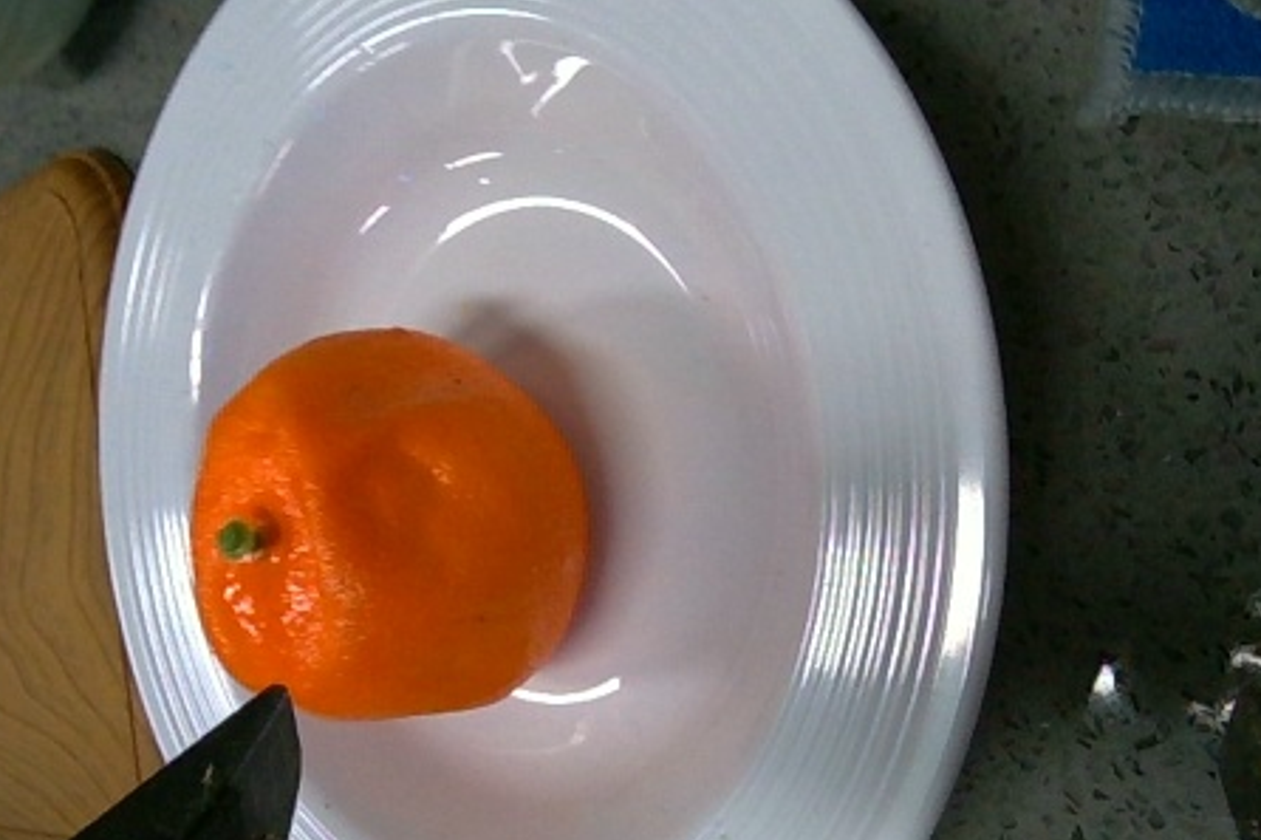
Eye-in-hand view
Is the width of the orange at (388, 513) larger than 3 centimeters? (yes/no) Yes.
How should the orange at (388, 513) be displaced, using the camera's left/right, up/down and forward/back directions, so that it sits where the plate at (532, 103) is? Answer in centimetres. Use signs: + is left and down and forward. (-2.0, -7.5, 3.0)
